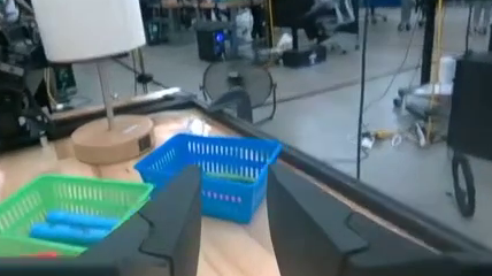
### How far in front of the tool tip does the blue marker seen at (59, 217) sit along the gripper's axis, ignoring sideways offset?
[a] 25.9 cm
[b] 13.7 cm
[a]

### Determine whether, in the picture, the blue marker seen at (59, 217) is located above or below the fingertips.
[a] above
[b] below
[b]

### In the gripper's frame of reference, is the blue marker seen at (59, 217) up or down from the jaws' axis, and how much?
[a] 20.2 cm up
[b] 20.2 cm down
[b]

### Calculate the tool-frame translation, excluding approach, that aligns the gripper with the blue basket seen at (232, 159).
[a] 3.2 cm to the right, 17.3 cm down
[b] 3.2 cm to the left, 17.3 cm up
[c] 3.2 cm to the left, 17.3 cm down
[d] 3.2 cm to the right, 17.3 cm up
[a]

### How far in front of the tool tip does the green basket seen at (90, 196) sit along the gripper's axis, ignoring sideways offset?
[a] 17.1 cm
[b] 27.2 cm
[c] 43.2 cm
[b]

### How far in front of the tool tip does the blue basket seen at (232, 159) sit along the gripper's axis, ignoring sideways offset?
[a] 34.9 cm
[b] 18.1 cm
[a]

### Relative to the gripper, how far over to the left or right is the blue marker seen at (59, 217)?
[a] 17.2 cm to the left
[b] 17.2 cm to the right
[a]

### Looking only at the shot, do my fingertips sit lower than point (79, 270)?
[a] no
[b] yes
[a]

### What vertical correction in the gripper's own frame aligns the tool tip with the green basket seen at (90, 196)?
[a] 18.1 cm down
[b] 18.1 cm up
[a]

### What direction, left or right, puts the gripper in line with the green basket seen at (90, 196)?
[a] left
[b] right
[a]

